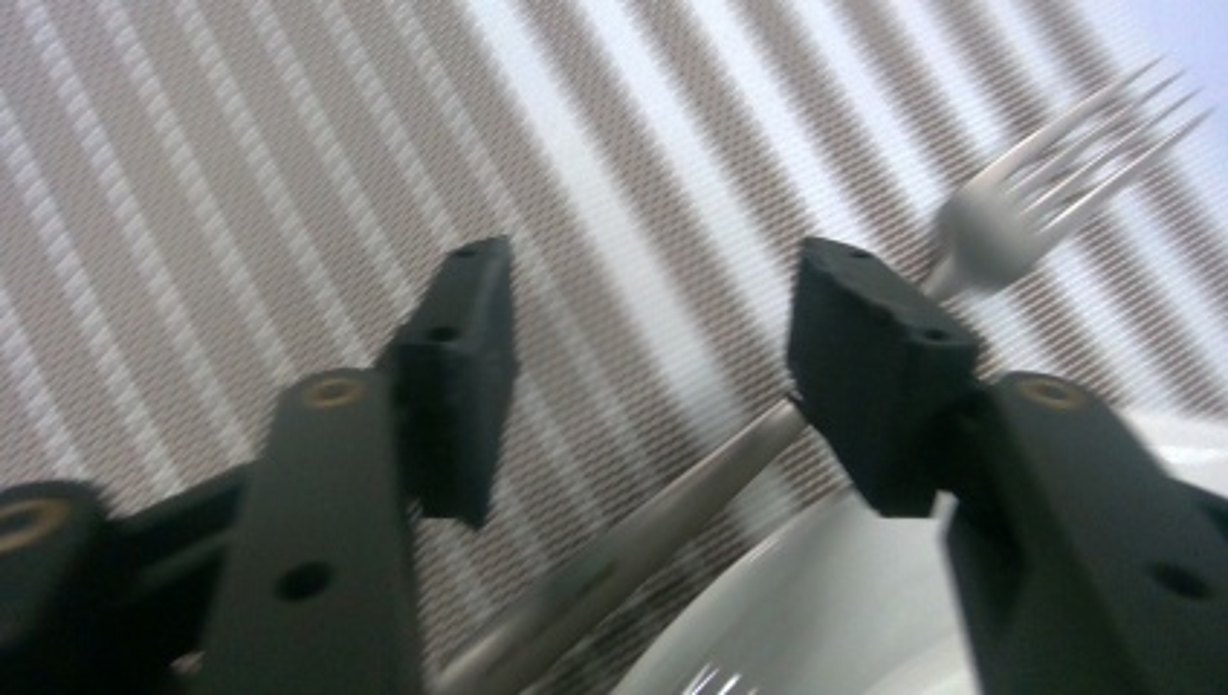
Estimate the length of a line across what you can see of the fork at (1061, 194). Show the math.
Actual size ≈ 2.4 cm
Opposite edges: (1019, 145), (1085, 222)
Size in the image = √((1085 - 1019)² + (222 - 145)²) = 101 px
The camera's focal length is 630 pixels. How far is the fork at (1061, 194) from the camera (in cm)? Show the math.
Depth = focal length · actual size / size in the image = 630 · 2.4 / 101 = 15.0 cm
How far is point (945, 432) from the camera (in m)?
0.08
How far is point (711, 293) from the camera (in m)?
0.13
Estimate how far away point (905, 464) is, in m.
0.08
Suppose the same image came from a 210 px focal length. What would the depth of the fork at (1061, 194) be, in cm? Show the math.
Depth = focal length · actual size / size in the image = 210 · 2.4 / 101 = 5.0 cm
